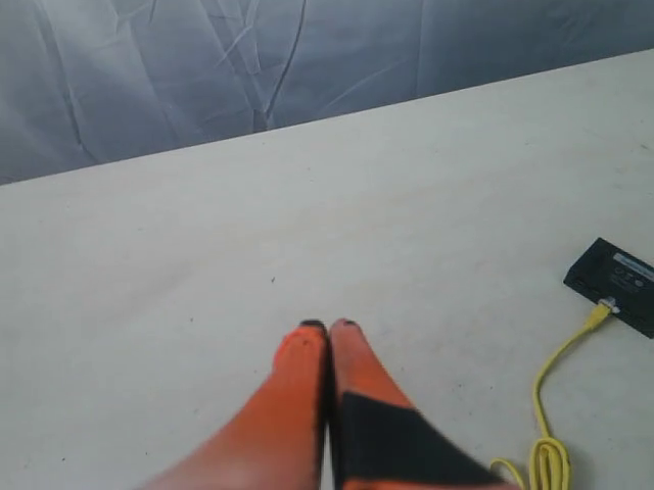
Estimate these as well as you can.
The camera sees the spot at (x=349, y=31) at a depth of 731 mm.
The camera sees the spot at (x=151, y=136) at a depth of 764 mm.
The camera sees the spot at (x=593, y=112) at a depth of 646 mm.
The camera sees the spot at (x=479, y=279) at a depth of 485 mm.
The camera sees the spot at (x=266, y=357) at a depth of 441 mm.
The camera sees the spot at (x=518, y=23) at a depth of 796 mm.
